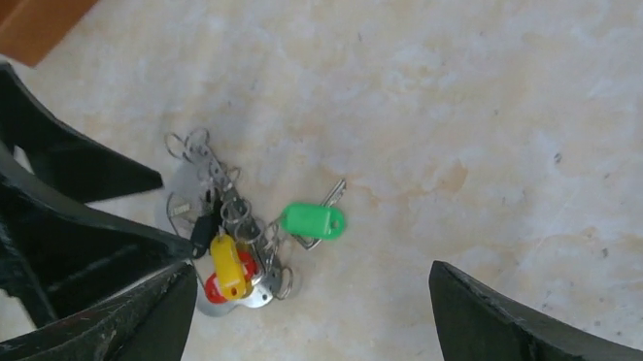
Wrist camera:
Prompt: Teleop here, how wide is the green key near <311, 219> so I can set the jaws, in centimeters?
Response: Roughly 2.2 centimeters

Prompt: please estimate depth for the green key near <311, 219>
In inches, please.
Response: Roughly 11.2 inches

